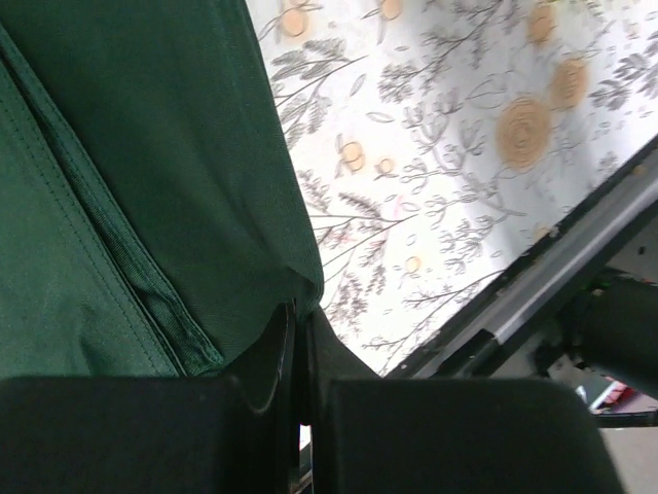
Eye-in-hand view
depth of pixel (x=508, y=95) = 9.4 inches
pixel (x=8, y=293) depth (from camera) = 6.2 inches
deeper of pixel (x=95, y=131) and pixel (x=565, y=183) = Pixel (x=565, y=183)
distance from camera to pixel (x=335, y=94) = 7.8 inches
pixel (x=275, y=170) camera distance = 6.6 inches
range to pixel (x=64, y=258) = 6.4 inches
